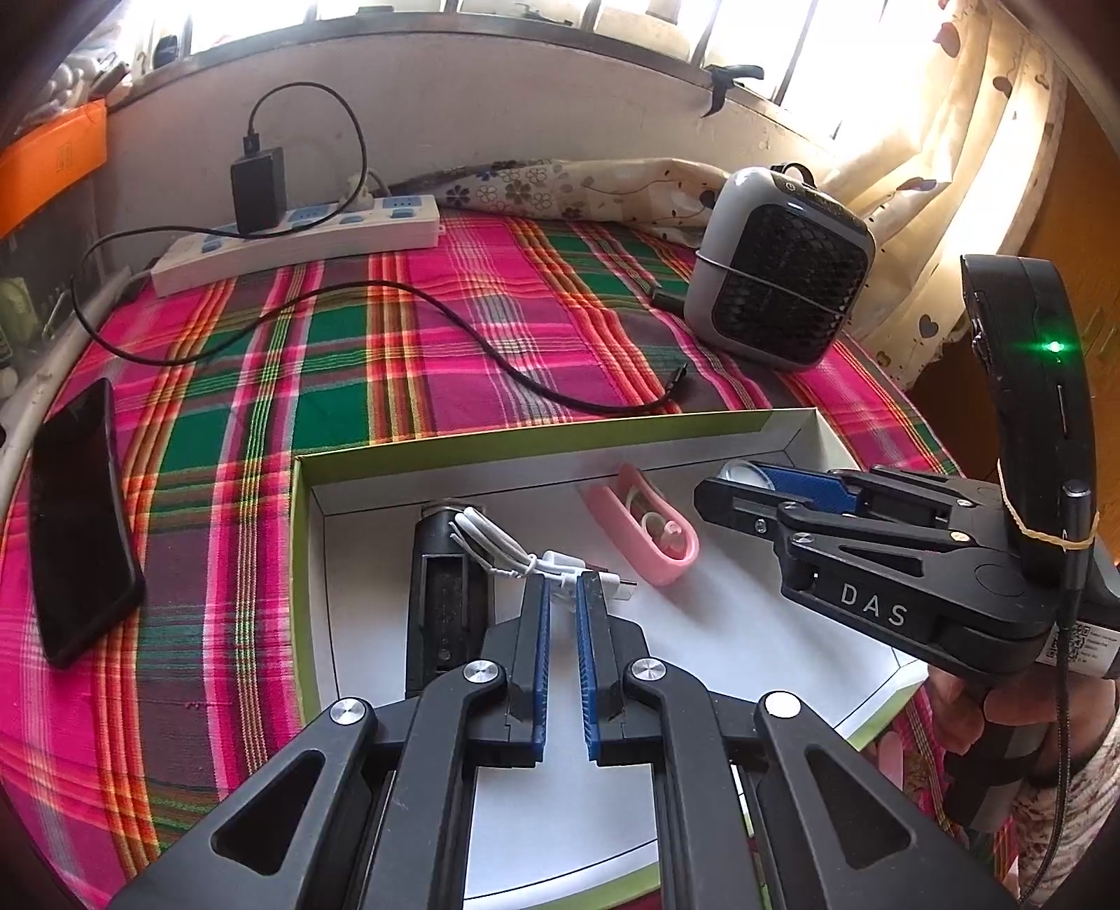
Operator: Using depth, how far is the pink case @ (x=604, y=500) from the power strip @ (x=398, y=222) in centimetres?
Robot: ~26.8 cm
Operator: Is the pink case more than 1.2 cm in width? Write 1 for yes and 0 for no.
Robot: 1
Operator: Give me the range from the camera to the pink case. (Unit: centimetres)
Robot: ~16.2 cm
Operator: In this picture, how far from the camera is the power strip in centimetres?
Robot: ~27.1 cm
